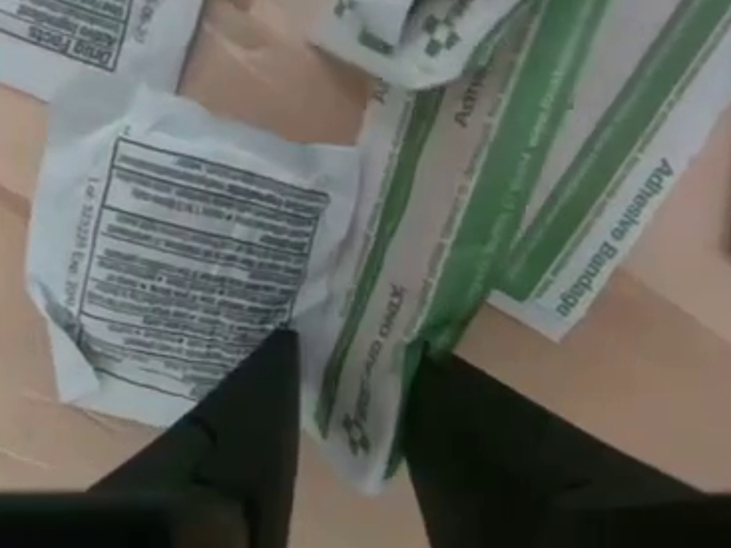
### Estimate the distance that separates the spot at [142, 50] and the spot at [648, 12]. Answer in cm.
7.3 cm

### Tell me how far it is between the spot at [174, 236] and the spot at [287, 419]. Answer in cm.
3.7 cm

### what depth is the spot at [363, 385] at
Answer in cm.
9.8 cm

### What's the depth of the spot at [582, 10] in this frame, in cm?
9.0 cm

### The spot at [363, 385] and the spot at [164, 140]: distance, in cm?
4.8 cm

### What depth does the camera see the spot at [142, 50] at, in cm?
9.0 cm

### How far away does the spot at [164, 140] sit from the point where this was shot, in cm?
9.5 cm

